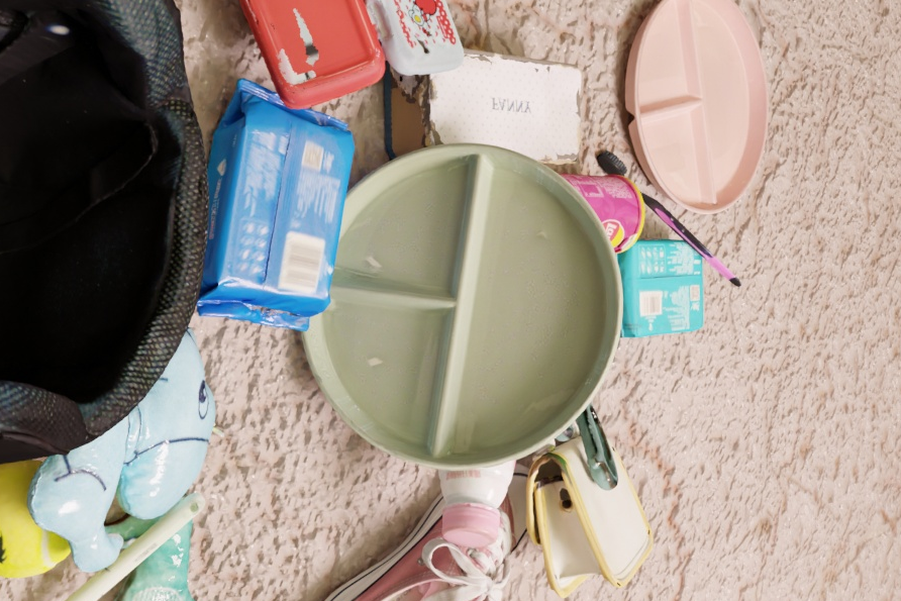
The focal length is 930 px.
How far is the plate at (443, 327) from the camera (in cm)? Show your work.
Opposite edges: (461, 144), (461, 470)
Actual size: about 23.1 cm
Size in the image = 470 - 144 = 326 px
Distance from the camera = focal length * actual size / size in the image = 930 * 23.1 / 326 = 65.9 cm
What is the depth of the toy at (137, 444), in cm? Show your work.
Opposite edges: (35, 522), (203, 364)
Actual size: about 13.8 cm
Size in the image = sqrt((203 - 35)^2 + (522 - 364)^2) = 231 px
Distance from the camera = focal length * actual size / size in the image = 930 * 13.8 / 231 = 55.6 cm
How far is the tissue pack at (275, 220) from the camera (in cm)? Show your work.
Opposite edges: (272, 91), (235, 319)
Actual size: about 15.6 cm
Size in the image = sqrt((272 - 235)^2 + (319 - 91)^2) = 231 px
Distance from the camera = focal length * actual size / size in the image = 930 * 15.6 / 231 = 62.8 cm
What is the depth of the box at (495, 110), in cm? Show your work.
Opposite edges: (384, 100), (580, 115)
Actual size: about 15.8 cm
Size in the image = sqrt((580 - 384)^2 + (115 - 100)^2) = 197 px
Distance from the camera = focal length * actual size / size in the image = 930 * 15.8 / 197 = 74.6 cm
